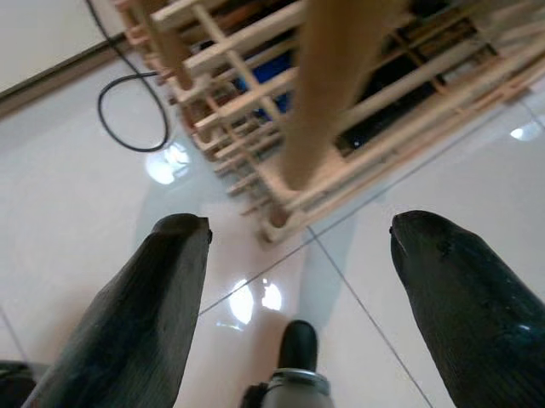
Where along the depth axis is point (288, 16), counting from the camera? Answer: About 23.1 centimeters from the camera.
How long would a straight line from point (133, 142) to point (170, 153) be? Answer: They're about 8.5 centimeters apart.
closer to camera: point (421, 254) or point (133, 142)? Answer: It looks like point (421, 254) is nearer.
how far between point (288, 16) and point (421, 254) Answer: It comes to 20.7 centimeters.
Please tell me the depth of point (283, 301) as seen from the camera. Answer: About 67.6 centimeters from the camera.
